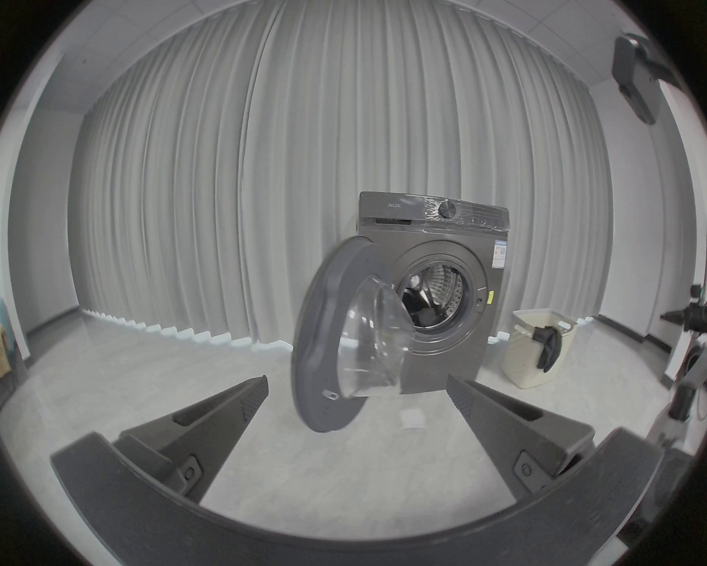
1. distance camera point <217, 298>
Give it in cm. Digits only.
109.5
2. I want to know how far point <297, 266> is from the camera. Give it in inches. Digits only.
40.6
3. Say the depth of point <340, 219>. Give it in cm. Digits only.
103.9
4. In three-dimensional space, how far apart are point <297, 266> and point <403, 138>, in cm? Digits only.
96.5
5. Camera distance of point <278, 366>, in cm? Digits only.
98.9
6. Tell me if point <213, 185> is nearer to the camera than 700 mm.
No
